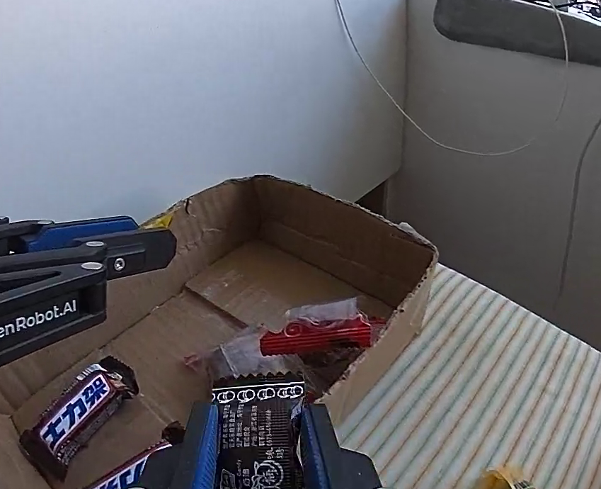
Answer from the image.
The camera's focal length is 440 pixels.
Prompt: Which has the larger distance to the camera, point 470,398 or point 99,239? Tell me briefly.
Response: That's point 470,398.

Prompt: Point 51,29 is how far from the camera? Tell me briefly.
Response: That's 0.24 meters.

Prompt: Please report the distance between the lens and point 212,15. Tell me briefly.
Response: I'd estimate 0.34 meters.

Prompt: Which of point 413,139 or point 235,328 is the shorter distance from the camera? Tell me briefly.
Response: I'd say point 235,328.

